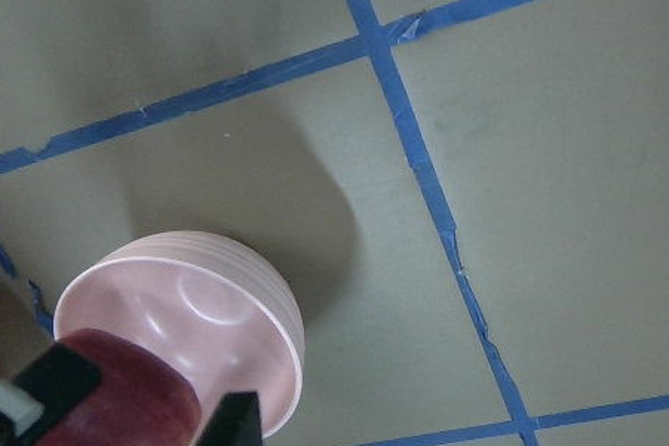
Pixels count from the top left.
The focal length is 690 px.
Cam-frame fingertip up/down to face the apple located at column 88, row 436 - Down.
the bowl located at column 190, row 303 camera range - 37 cm.
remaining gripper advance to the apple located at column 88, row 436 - 8 cm.
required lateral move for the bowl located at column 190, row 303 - Left.
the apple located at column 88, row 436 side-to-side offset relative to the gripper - 13 cm to the left.
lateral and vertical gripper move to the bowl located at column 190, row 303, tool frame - 14 cm to the left, 4 cm down.
